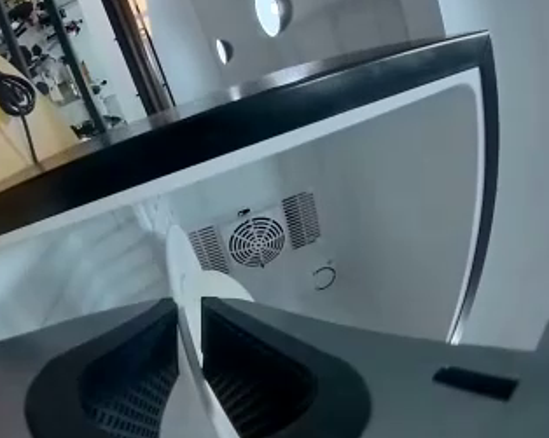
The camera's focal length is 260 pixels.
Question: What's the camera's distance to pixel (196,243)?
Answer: 359 millimetres.

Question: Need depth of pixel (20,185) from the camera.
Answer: Pixel (20,185) sits about 85 millimetres away.

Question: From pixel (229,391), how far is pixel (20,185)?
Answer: Roughly 129 millimetres in a straight line.

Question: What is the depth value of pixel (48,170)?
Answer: It's 89 millimetres away.

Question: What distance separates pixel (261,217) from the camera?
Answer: Maybe 371 millimetres.

